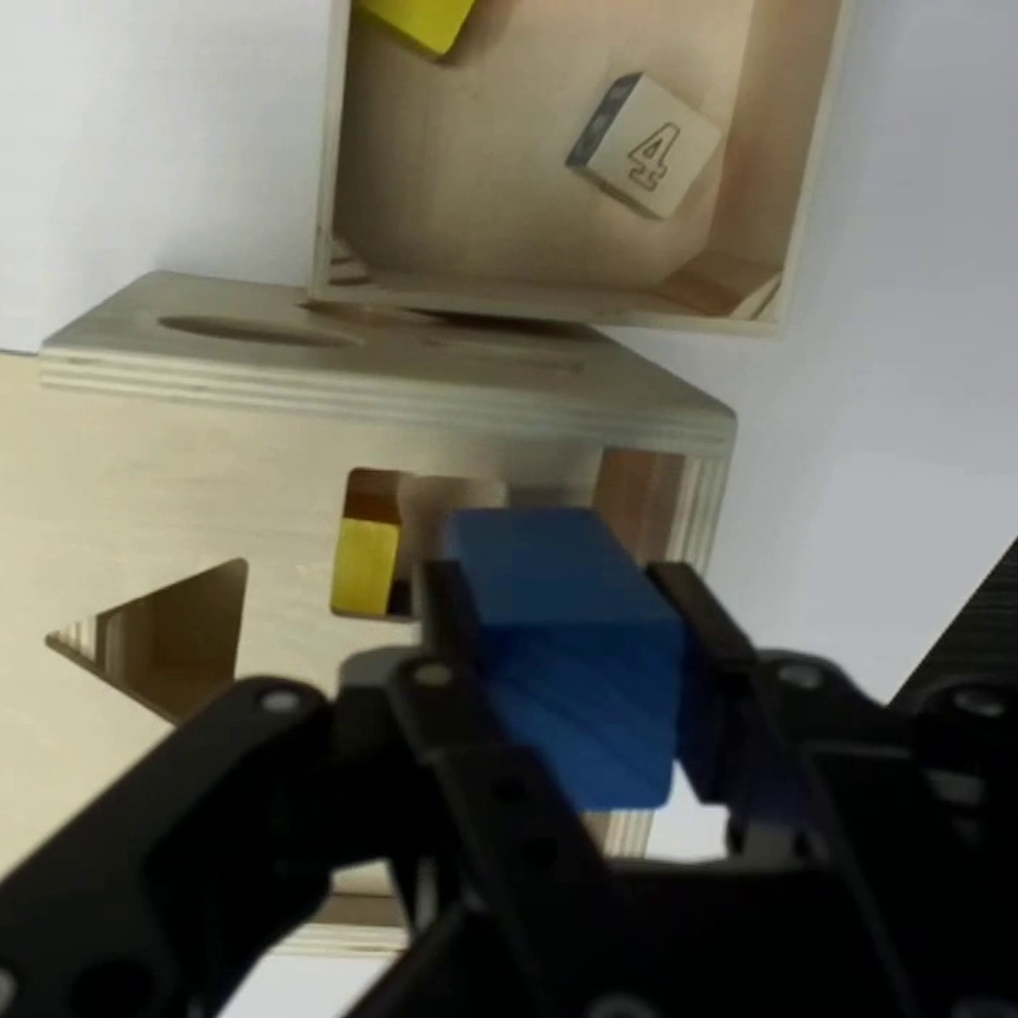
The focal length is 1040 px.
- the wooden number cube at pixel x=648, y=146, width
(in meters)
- 0.036 m
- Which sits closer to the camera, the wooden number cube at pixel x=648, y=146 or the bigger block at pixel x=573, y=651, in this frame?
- the bigger block
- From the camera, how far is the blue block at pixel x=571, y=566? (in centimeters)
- 16.1 cm
